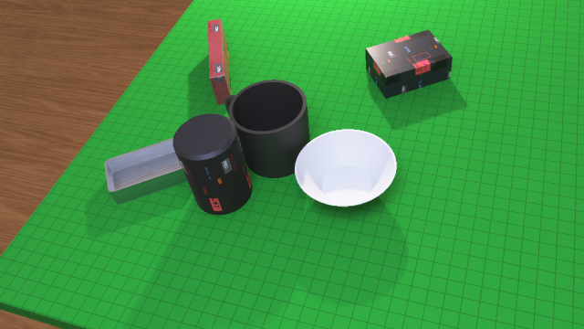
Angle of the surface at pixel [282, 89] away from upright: 2 degrees
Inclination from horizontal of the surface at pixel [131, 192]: 90 degrees
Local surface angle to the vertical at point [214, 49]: 90 degrees
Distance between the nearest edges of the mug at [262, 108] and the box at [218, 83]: 2.4 inches
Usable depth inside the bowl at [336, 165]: 1.4 inches
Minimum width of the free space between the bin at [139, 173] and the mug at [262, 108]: 2.2 inches
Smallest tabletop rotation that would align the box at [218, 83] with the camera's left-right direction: 83 degrees
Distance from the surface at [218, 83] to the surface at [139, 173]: 6.7 inches
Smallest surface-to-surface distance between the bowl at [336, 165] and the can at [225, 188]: 2.3 inches
